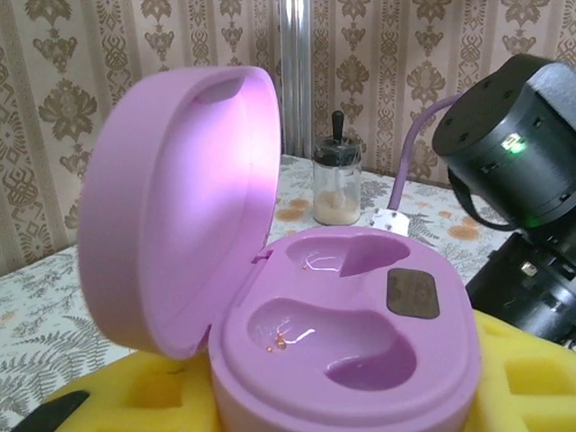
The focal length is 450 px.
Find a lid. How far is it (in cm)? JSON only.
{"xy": [177, 204], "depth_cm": 7.2}
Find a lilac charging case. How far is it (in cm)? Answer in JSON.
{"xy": [335, 331], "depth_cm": 6.9}
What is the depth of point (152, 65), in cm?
61.5
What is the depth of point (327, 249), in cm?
9.6
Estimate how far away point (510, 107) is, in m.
0.192
